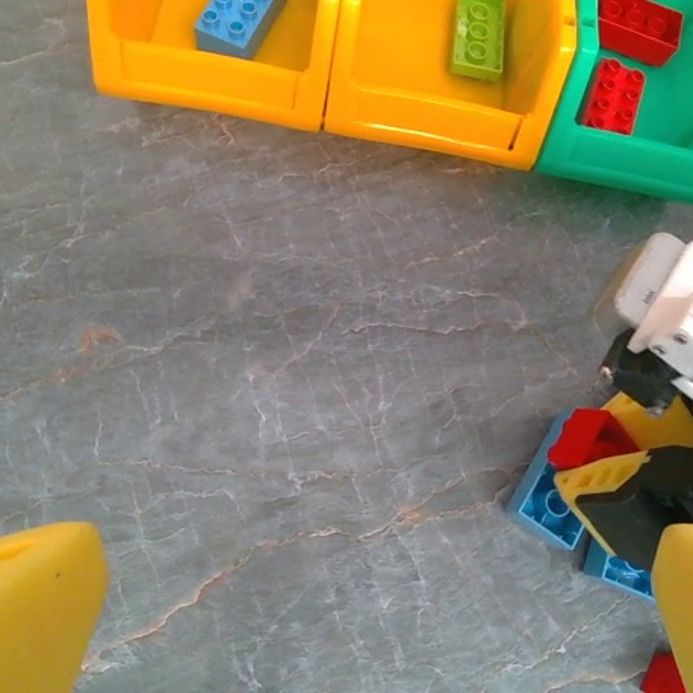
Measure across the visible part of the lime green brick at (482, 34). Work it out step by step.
Actual size ≈ 3.5 cm
Edge pixels: (452, 32), (505, 36)
Apparent size = √((505 - 452)² + (36 - 32)²) = 53 px
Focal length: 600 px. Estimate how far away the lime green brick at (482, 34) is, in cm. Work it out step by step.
Depth = focal length × actual size / apparent size = 600 × 3.5 / 53 = 39.6 cm
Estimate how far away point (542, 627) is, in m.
0.29
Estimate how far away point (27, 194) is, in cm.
31.5
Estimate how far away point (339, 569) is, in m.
0.28
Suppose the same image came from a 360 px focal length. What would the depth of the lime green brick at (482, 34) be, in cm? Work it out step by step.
Depth = focal length × actual size / apparent size = 360 × 3.5 / 53 = 23.8 cm
